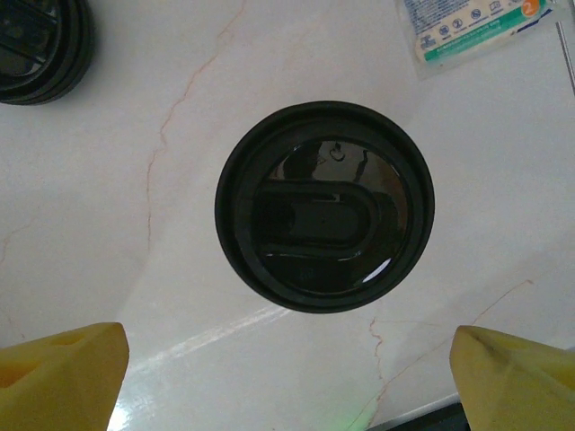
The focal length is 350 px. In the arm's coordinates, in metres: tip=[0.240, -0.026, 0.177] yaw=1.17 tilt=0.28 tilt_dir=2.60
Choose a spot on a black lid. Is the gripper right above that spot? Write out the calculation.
Black lid: pixel (47, 35)
Spot straight below the gripper: (280, 219)
Error right in the picture ≈ -0.136 m
Error up in the picture ≈ 0.115 m
Picture right, in the arm's axes = (cos(yaw), sin(yaw)) = (cos(1.17), sin(1.17)) = (0.390, 0.921)
Picture up, in the arm's axes = (-sin(yaw), cos(yaw)) = (-0.921, 0.390)
Move = error right * picture right + error up * picture up = -0.136 * (0.390, 0.921) + 0.115 * (-0.921, 0.390) = (-0.159, -0.080) m
Goal = tip + move = (0.240, -0.026) + (-0.159, -0.080) = (0.081, -0.106) m
Length of the move = sqrt((-0.159)^2 + (-0.080)^2) = 0.178 m
Lined up (within 0.02 m)? 0.178 >= 0.02, so no
